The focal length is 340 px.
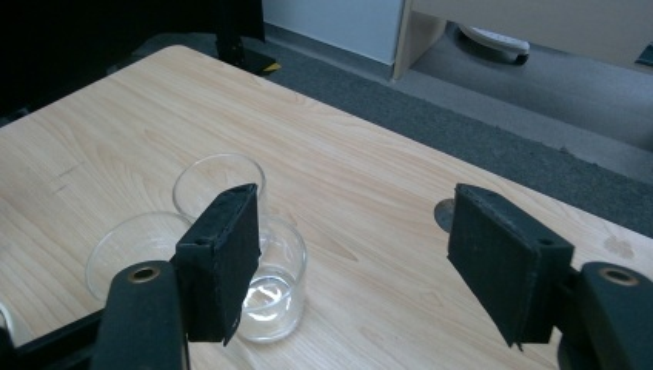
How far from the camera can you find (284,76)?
5.236ft

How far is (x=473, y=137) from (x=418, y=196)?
1089mm

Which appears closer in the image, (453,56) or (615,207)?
(615,207)

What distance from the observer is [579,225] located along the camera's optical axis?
346 millimetres

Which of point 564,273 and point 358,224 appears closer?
point 564,273

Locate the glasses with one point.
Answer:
(265,278)

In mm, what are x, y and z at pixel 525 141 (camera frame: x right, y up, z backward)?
(790, 172, -1310)

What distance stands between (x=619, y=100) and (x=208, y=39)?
1.951 metres

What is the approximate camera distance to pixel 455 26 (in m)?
1.924

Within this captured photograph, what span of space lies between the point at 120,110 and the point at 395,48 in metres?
1.279

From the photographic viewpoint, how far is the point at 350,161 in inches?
15.98

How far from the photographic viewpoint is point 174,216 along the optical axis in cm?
25.1

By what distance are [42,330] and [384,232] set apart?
310mm

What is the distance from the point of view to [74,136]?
16.99 inches

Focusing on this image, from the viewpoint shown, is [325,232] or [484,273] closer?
[484,273]

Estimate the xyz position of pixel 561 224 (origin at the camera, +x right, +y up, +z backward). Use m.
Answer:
(0.247, -0.041, -0.347)

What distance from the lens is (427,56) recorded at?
1.720 metres

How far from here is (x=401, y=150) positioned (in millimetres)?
419
